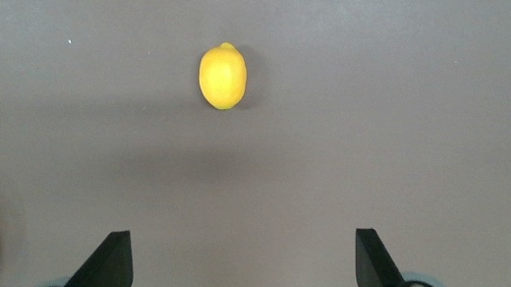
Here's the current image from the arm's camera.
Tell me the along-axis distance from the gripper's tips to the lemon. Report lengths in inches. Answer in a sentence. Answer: Counting only the direction the gripper points, the lemon is ahead of the jaw tips by 13.8 in.
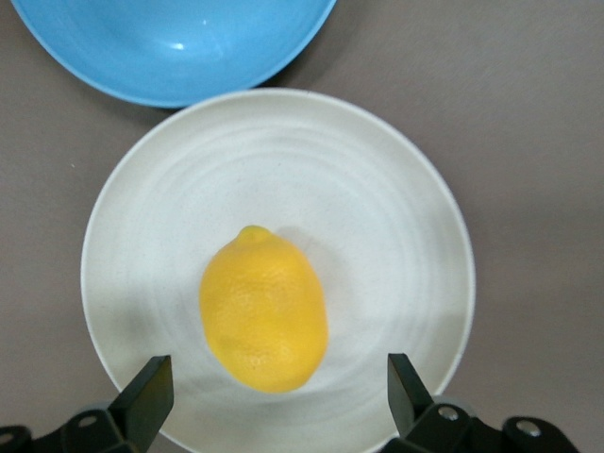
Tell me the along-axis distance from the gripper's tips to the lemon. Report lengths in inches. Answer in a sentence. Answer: Counting only the direction the gripper points, the lemon is ahead of the jaw tips by 0.4 in.
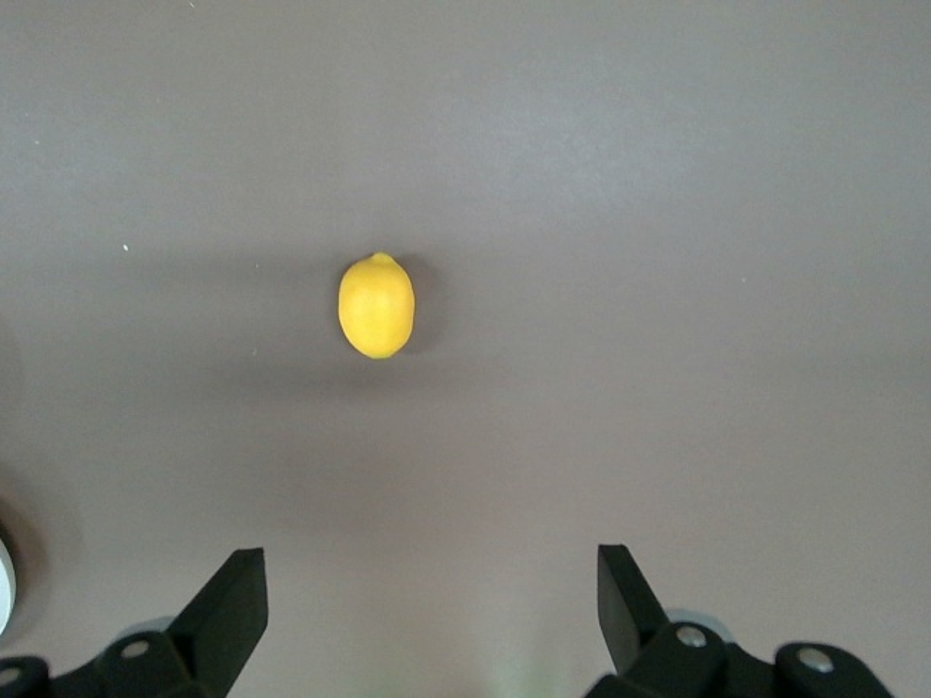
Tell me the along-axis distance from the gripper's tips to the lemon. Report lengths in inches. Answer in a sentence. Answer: Counting only the direction the gripper points, the lemon is ahead of the jaw tips by 12.4 in.
